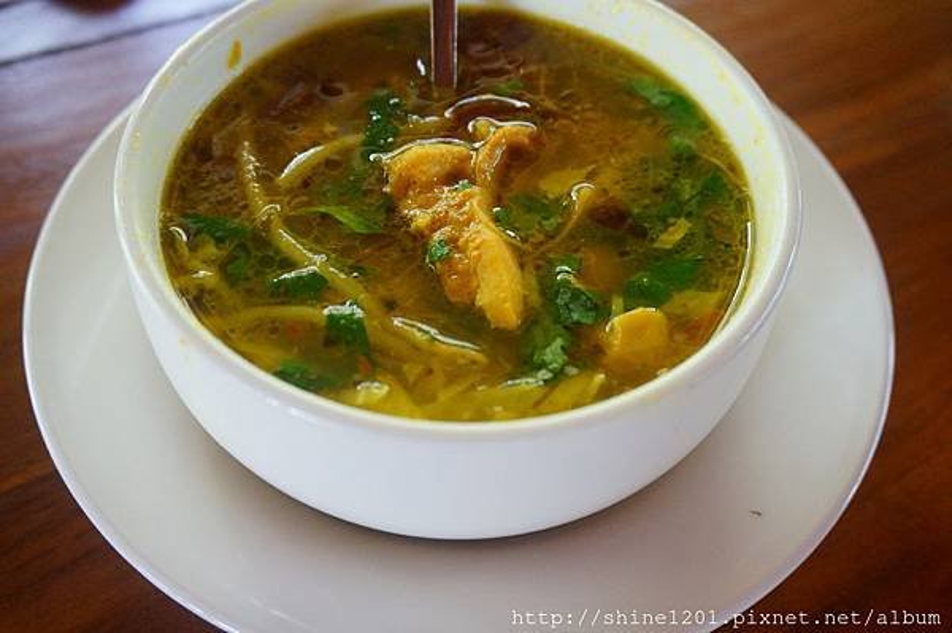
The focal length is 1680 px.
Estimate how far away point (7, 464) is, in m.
0.350
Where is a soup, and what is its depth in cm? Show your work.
Location: (456, 218)
Edge pixels: (165, 208), (746, 227)
Apparent size = √((746 - 165)² + (227 - 208)²) = 581 px
Real size ≈ 12.2 cm
Depth = focal length · real size / apparent size = 1680 · 12.2 / 581 = 35.3 cm
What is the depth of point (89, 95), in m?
0.437
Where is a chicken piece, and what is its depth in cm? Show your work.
Location: (460, 226)
Edge pixels: (418, 145), (514, 329)
Apparent size = √((514 - 418)² + (329 - 145)²) = 208 px
Real size ≈ 4.3 cm
Depth = focal length · real size / apparent size = 1680 · 4.3 / 208 = 34.7 cm
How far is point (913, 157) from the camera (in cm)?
42.8
